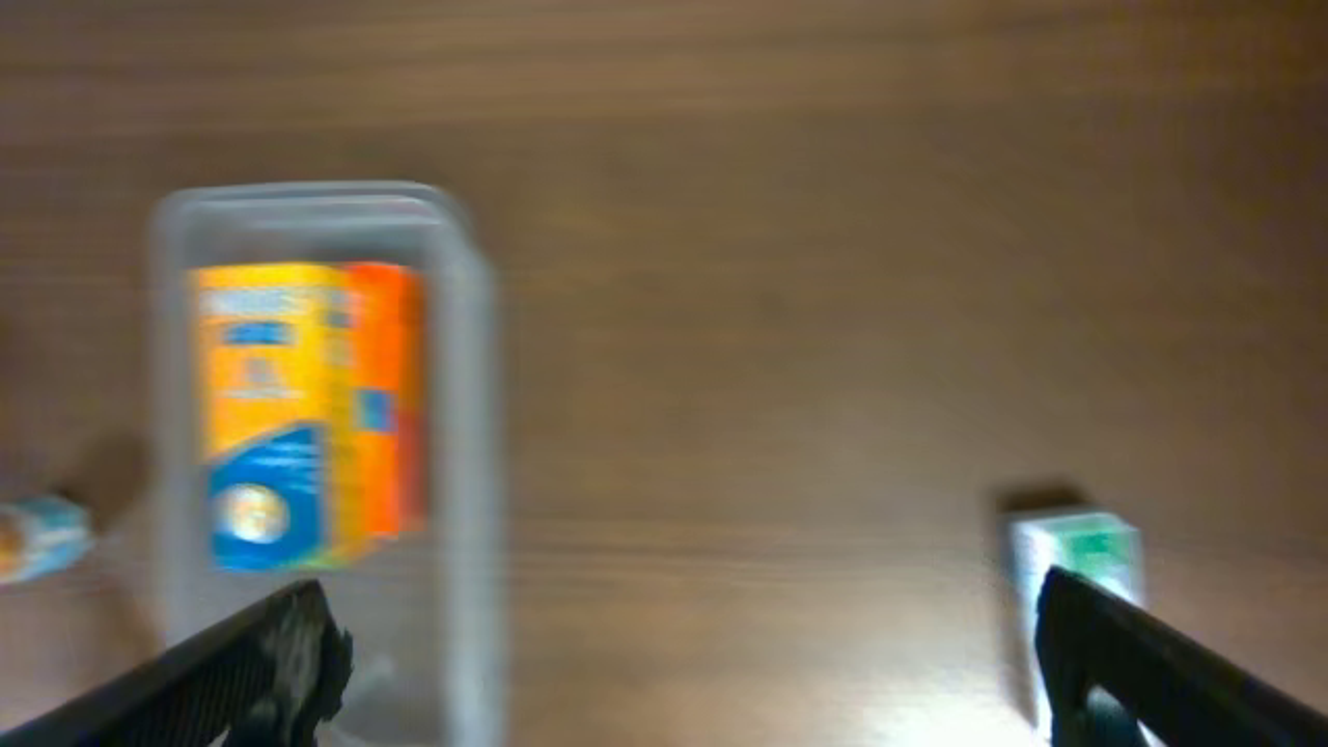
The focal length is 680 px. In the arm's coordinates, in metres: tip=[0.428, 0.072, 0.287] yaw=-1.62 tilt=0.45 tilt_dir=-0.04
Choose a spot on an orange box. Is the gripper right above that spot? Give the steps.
Orange box: pixel (384, 283)
Where the gripper would land: (663, 439)
Offset right in the picture ≈ -0.146 m
Offset up in the picture ≈ 0.084 m
Picture right, in the arm's axes = (cos(yaw), sin(yaw)) = (cos(-1.62), sin(-1.62)) = (-0.049, -0.999)
Picture up, in the arm's axes = (-sin(yaw), cos(yaw)) = (0.999, -0.049)
Move = offset right × picture right + offset up × picture up = -0.146 × (-0.049, -0.999) + 0.084 × (0.999, -0.049) = (0.091, 0.142) m
Goal = tip + move = (0.428, 0.072) + (0.091, 0.142) = (0.519, 0.214) m
Length of the move = √(0.091² + 0.142²) = 0.169 m
Lined up (within 0.02 m)? 0.169 ≥ 0.02, so no
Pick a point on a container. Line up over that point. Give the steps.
Container: pixel (418, 598)
Where the gripper would land: (663, 439)
Offset right in the picture ≈ -0.144 m
Offset up in the picture ≈ -0.095 m
Picture right, in the arm's axes = (cos(yaw), sin(yaw)) = (cos(-1.62), sin(-1.62)) = (-0.049, -0.999)
Picture up, in the arm's axes = (-sin(yaw), cos(yaw)) = (0.999, -0.049)
Move = offset right × picture right + offset up × picture up = -0.144 × (-0.049, -0.999) + (-0.095) × (0.999, -0.049) = (-0.088, 0.149) m
Goal = tip + move = (0.428, 0.072) + (-0.088, 0.149) = (0.340, 0.221) m
Length of the move = √((-0.088)² + 0.149²) = 0.173 m
Lined up to begin with (within 0.02 m)? 0.173 ≥ 0.02, so no
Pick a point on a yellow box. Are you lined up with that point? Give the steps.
Yellow box: pixel (274, 320)
Where the gripper would land: (663, 439)
Offset right in the picture ≈ -0.180 m
Offset up in the picture ≈ 0.060 m
Picture right, in the arm's axes = (cos(yaw), sin(yaw)) = (cos(-1.62), sin(-1.62)) = (-0.049, -0.999)
Picture up, in the arm's axes = (-sin(yaw), cos(yaw)) = (0.999, -0.049)
Move = offset right × picture right + offset up × picture up = -0.180 × (-0.049, -0.999) + 0.060 × (0.999, -0.049) = (0.069, 0.177) m
Goal = tip + move = (0.428, 0.072) + (0.069, 0.177) = (0.497, 0.249) m
Length of the move = √(0.069² + 0.177²) = 0.190 m
Lined up (within 0.02 m)? 0.190 ≥ 0.02, so no
